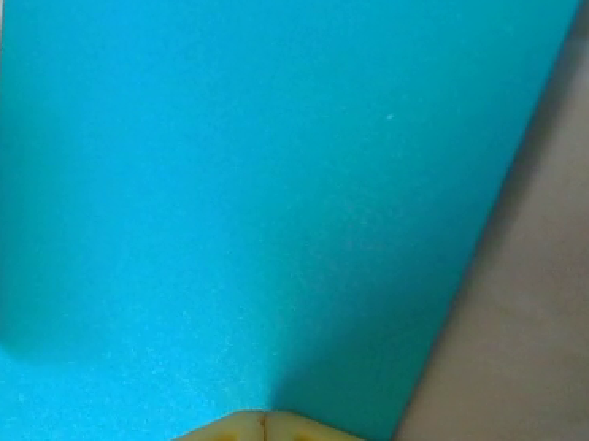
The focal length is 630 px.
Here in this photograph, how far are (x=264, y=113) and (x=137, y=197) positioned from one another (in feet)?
0.098

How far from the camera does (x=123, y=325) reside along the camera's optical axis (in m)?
0.109

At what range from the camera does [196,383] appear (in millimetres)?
101

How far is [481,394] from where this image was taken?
73 mm

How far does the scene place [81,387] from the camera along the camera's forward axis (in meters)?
0.120

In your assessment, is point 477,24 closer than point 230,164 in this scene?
Yes

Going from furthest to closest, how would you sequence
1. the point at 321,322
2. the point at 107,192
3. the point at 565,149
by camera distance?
1. the point at 107,192
2. the point at 321,322
3. the point at 565,149

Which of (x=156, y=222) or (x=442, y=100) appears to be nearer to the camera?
(x=442, y=100)

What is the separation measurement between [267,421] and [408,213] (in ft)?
0.117

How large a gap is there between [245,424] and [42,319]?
6.1 centimetres

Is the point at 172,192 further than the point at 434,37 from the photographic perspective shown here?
Yes

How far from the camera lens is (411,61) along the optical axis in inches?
2.74

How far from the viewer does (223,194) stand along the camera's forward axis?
9.0cm

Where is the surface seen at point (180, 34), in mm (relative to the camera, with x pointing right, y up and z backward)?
(-17, 27, -89)

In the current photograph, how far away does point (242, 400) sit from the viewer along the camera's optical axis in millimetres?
96

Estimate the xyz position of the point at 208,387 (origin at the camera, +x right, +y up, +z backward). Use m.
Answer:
(-0.014, -0.027, -0.099)

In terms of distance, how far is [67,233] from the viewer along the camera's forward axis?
11.4cm

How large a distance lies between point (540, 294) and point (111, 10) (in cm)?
7.4

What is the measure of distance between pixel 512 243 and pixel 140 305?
0.208 feet

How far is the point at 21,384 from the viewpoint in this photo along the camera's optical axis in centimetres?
13.5

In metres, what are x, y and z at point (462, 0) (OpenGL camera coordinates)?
(0.017, 0.023, -0.065)

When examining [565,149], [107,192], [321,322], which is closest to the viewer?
[565,149]
